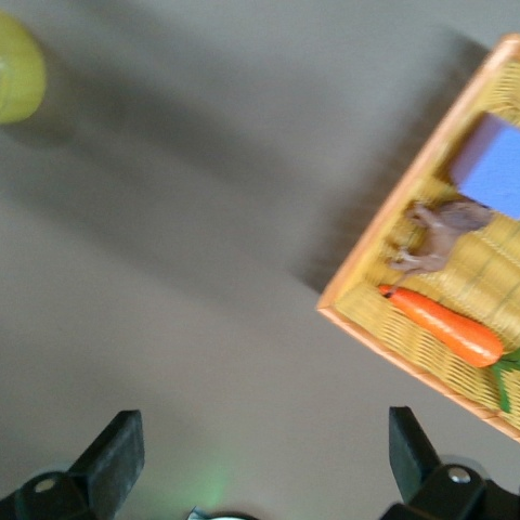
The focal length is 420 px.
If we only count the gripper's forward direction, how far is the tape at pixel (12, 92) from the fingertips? approximately 262 millimetres
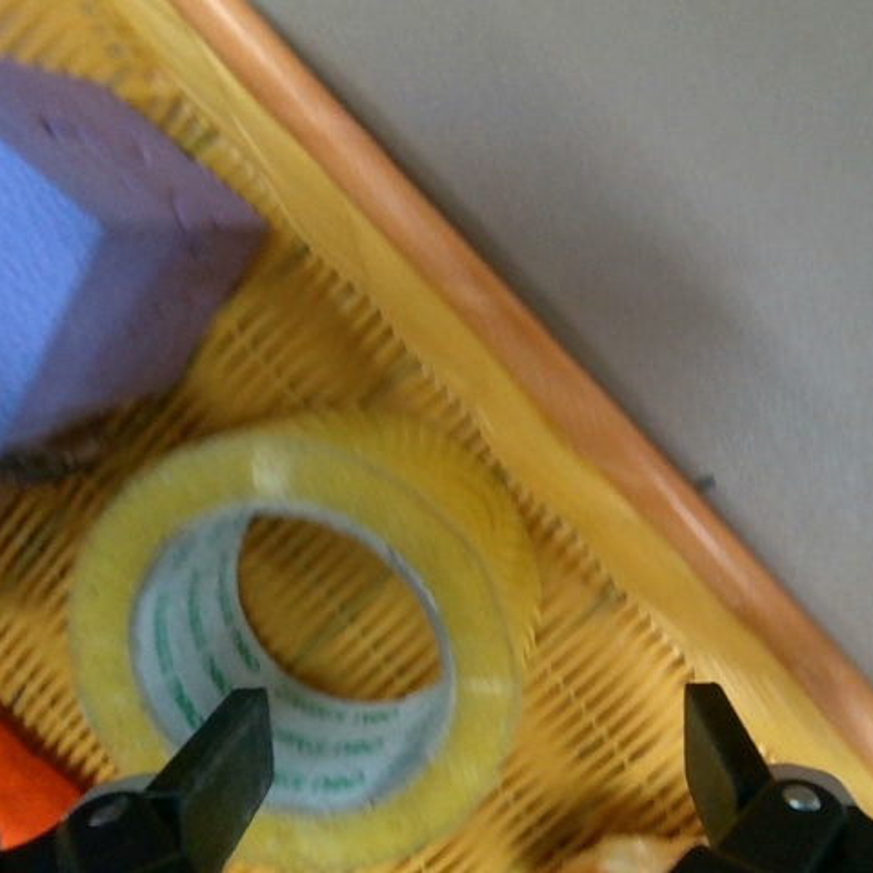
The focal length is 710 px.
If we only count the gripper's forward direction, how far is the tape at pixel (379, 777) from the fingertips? approximately 8 millimetres
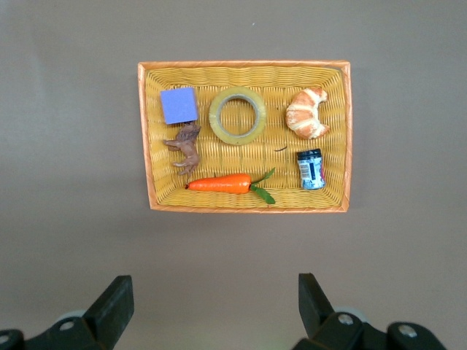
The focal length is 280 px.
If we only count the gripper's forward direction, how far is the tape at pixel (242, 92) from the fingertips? approximately 413 millimetres
